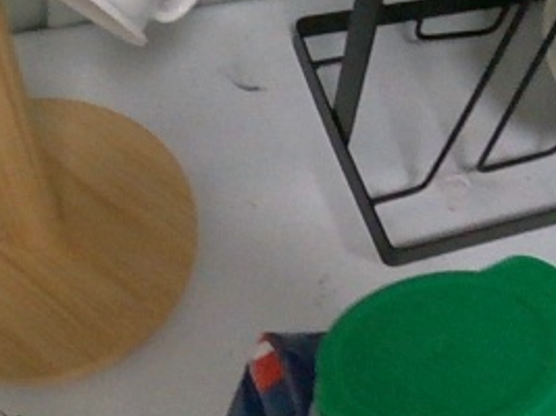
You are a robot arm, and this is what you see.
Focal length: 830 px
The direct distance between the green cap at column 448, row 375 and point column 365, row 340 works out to 0.012 meters.
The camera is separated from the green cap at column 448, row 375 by 0.094 meters.
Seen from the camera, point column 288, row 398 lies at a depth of 0.143 meters.
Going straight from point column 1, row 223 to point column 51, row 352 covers 0.058 meters.
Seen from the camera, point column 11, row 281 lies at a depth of 0.310 meters.
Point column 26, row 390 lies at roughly 0.302 meters from the camera.
